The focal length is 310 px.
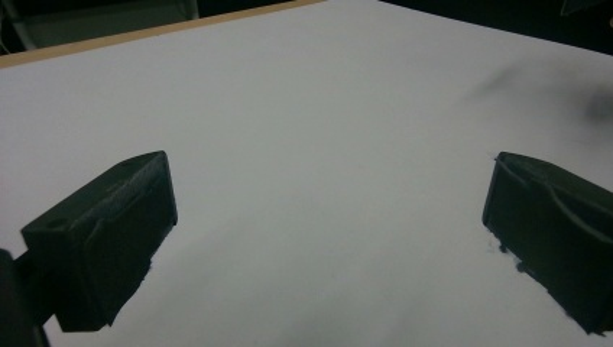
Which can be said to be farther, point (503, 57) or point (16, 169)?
point (503, 57)

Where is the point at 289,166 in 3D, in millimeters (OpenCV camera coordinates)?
(-11, -5, 213)

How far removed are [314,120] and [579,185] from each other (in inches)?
8.10

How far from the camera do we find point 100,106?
25.7 cm

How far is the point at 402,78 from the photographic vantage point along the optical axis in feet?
1.083

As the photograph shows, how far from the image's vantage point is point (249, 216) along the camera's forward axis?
177mm

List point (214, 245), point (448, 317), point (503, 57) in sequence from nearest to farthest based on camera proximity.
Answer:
point (448, 317) < point (214, 245) < point (503, 57)

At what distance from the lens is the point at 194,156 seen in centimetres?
21.5

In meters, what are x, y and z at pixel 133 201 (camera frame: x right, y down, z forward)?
(-0.038, 0.006, 0.069)

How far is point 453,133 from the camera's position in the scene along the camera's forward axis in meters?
0.257

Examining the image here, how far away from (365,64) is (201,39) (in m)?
0.202

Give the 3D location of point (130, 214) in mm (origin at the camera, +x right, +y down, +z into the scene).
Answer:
(-38, 9, 68)

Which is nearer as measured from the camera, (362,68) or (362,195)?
(362,195)

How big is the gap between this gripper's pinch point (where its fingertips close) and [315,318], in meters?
0.065

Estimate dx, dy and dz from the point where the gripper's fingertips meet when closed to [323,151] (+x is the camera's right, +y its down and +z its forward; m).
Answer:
(0.002, -0.018, 0.117)

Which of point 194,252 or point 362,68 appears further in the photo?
point 362,68

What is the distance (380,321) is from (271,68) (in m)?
0.273

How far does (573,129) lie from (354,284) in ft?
0.840

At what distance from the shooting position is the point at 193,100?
273 millimetres

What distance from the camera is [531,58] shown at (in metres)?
0.390

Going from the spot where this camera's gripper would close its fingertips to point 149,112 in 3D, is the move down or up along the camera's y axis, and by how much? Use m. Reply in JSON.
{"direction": "up", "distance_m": 0.052}

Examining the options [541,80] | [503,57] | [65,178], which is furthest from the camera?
[503,57]

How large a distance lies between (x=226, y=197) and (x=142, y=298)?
0.228 feet

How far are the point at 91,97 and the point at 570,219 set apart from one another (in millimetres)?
322

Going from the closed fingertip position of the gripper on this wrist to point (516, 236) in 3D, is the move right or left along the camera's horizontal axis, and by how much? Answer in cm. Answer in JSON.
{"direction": "right", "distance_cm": 4.1}

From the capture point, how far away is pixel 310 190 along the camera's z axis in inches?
7.76

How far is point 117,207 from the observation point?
6.5 centimetres
